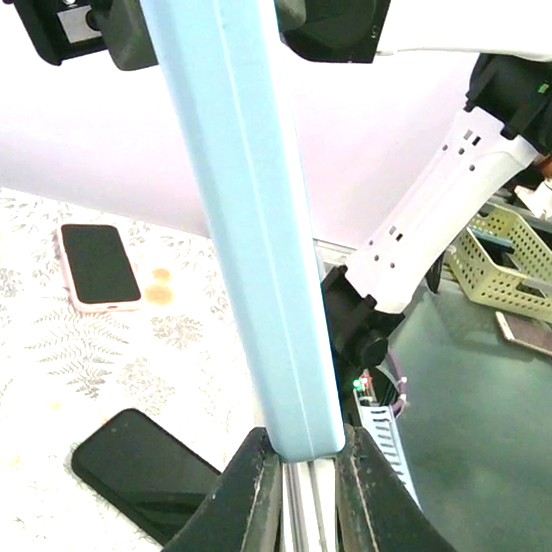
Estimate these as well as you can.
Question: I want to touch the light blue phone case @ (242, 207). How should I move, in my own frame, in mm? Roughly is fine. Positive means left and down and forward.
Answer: [9, -53, -13]

